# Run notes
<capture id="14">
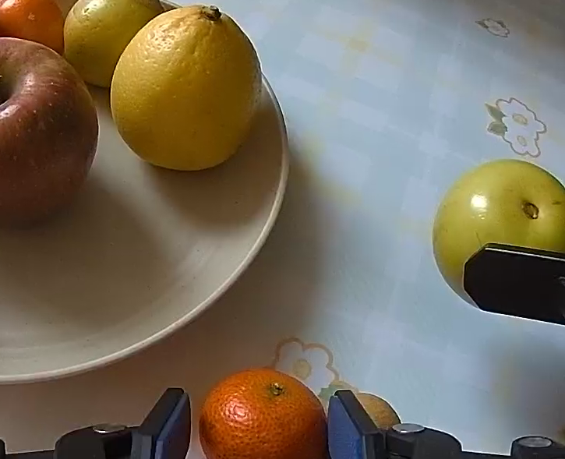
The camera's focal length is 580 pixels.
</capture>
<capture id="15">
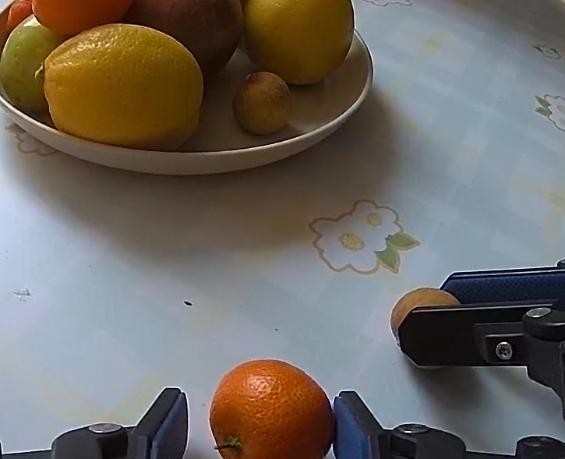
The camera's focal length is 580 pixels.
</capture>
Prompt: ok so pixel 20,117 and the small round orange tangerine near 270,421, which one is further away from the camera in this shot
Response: pixel 20,117

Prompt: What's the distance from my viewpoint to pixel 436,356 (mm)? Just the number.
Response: 176

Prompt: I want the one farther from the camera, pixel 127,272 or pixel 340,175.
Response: pixel 340,175

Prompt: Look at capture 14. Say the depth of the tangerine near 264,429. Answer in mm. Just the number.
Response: 148

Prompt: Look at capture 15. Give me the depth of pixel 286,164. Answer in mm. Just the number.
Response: 262

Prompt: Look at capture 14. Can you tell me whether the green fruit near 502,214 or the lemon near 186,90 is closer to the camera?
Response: green fruit

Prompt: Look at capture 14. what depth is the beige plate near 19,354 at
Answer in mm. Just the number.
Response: 169

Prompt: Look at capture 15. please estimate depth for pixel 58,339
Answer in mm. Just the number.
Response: 181

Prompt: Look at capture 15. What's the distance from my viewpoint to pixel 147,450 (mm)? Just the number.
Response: 103

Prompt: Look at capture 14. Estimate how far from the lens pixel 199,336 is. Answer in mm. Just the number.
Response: 198

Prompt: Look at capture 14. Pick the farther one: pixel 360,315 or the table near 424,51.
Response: table near 424,51

